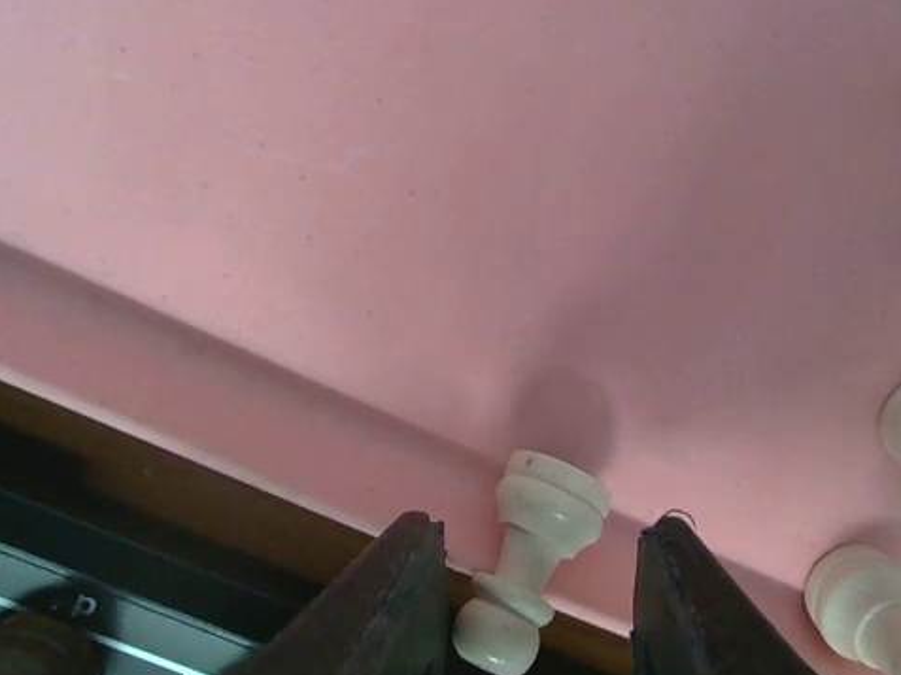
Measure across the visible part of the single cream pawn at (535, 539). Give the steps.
Actual span ~ 2.8 cm
Edge pixels: (478, 666), (569, 464)
Span in the image = sqrt((569 - 478)**2 + (666 - 464)**2) = 222 px
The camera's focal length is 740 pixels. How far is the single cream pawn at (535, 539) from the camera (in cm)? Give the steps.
Distance from the camera = focal length * actual span / span in the image = 740 * 2.8 / 222 = 9.3 cm
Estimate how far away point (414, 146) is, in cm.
10.2
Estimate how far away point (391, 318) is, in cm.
10.7
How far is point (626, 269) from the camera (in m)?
0.107
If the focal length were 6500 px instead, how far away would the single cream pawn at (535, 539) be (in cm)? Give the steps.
Distance from the camera = focal length * actual span / span in the image = 6500 * 2.8 / 222 = 82.0 cm
